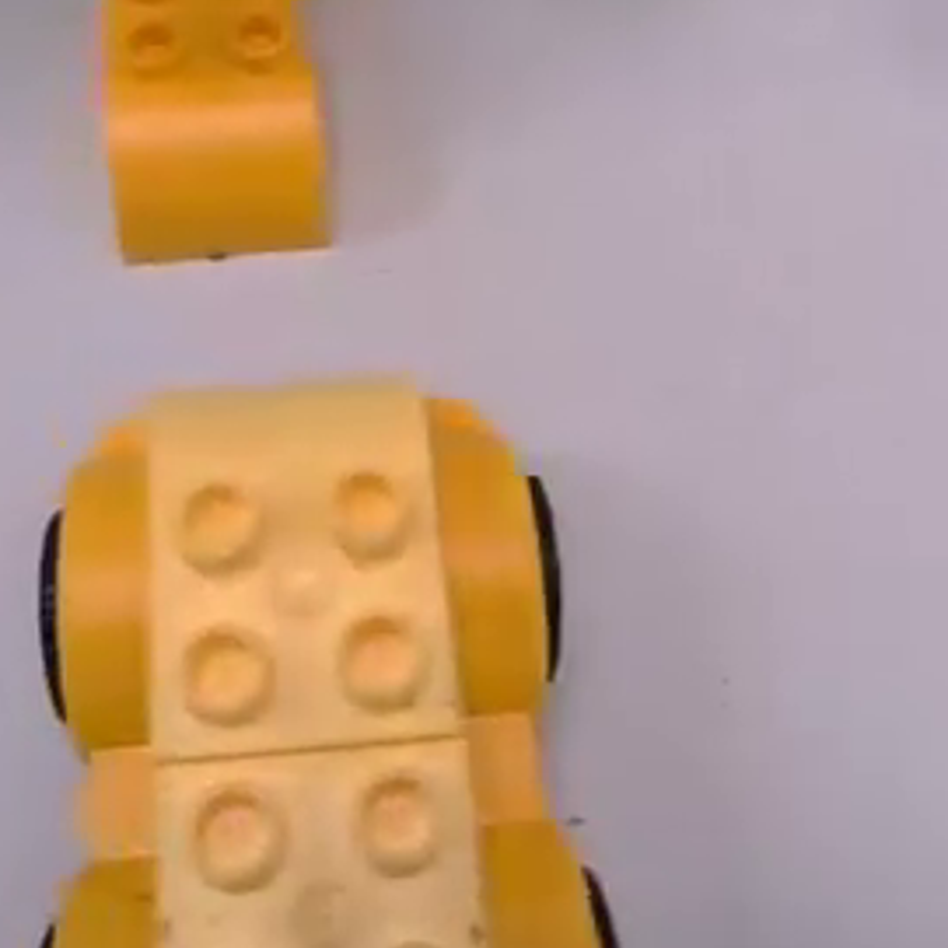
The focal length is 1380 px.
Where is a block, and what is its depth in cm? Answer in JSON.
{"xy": [218, 110], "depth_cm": 20.2}
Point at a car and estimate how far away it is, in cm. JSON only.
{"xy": [316, 771], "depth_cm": 13.6}
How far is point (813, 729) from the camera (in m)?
0.178
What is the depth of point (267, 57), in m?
0.204
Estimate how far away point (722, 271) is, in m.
0.213
